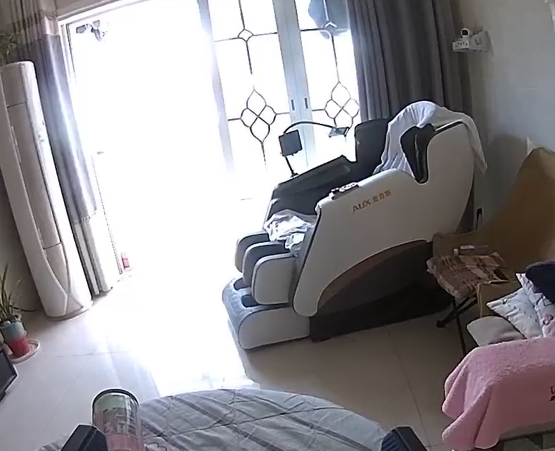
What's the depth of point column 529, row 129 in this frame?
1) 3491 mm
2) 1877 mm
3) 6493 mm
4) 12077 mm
2

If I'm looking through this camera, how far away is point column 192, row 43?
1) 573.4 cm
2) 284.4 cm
2

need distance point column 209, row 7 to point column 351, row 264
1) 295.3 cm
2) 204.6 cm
2

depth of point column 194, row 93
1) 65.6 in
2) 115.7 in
2

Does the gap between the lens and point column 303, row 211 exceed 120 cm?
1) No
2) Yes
2

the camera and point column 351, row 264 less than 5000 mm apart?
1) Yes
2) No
1

